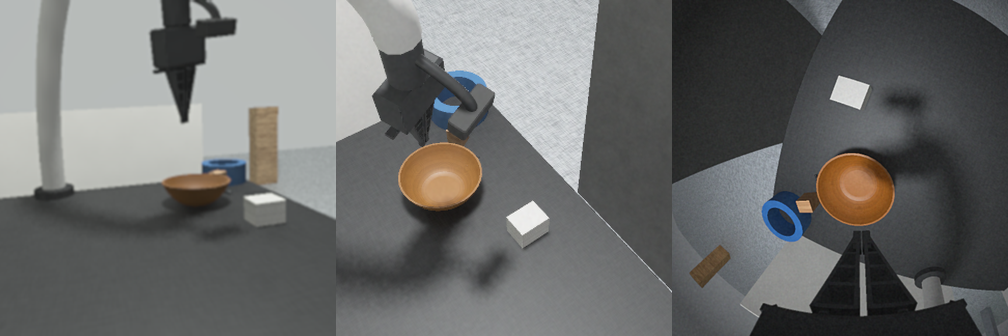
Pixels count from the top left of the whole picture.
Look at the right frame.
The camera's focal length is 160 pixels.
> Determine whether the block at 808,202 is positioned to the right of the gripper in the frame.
Nope
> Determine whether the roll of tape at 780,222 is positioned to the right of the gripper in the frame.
Nope
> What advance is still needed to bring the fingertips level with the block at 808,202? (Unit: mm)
~144 mm
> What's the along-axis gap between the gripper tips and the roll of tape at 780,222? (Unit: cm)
~19.5 cm
